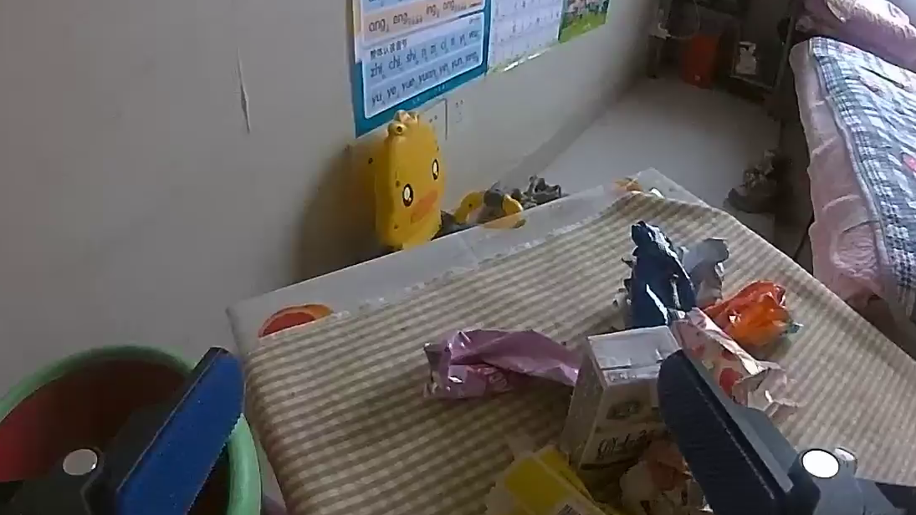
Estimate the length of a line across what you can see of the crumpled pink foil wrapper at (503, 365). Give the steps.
True size ≈ 4.6 cm
Opposite edges: (503, 330), (503, 393)
Size in the image = 393 - 330 = 63 px
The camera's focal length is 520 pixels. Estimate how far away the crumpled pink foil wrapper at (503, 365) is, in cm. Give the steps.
Depth = focal length * true size / size in the image = 520 * 4.6 / 63 = 38.0 cm
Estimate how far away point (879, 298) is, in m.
0.417
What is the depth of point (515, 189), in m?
1.360
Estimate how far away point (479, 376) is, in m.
0.352
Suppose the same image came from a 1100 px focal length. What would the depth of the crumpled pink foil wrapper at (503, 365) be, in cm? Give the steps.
Depth = focal length * true size / size in the image = 1100 * 4.6 / 63 = 80.3 cm
